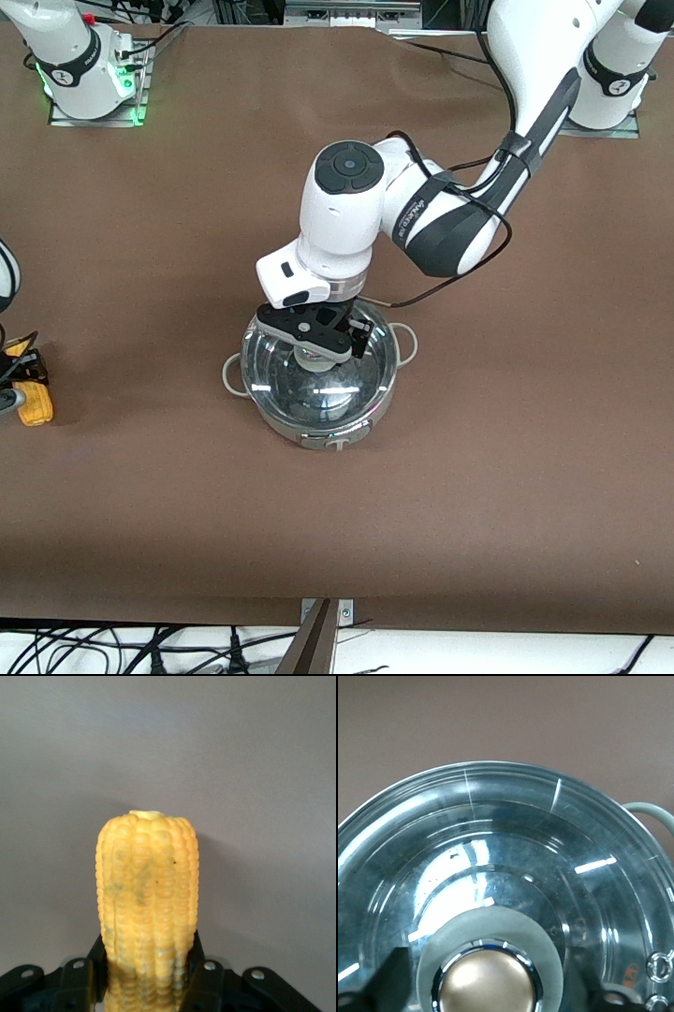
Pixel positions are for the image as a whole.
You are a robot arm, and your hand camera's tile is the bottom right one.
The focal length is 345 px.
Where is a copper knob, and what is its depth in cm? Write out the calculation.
Location: (486, 991)
Edges: (438, 993), (535, 993)
Apparent size = 535 − 438 = 97 px
Actual size ≈ 3.9 cm
Distance from the camera = focal length × actual size ÷ apparent size = 345 × 3.9 ÷ 97 = 13.9 cm
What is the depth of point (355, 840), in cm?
18.3
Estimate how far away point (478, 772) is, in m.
0.183
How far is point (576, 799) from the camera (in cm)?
18.5
